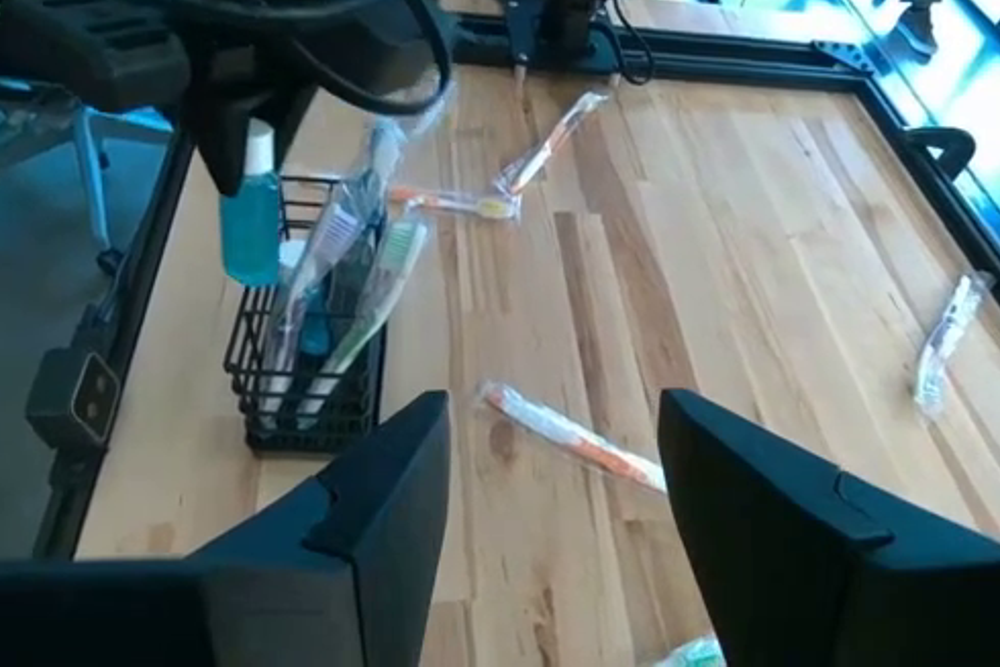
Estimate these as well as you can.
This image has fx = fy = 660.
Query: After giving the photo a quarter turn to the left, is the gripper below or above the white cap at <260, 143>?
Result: above
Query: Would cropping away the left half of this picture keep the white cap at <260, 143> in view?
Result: no
